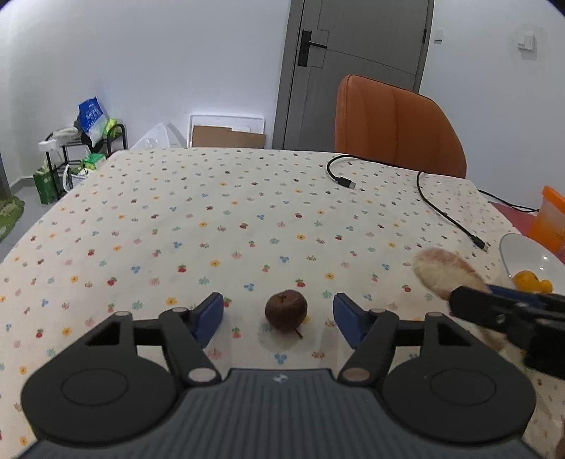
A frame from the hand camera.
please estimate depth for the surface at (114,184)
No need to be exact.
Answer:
Its depth is about 0.27 meters.
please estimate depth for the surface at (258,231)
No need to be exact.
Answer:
Its depth is about 0.23 meters.
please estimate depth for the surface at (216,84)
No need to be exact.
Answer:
Its depth is about 1.31 meters.
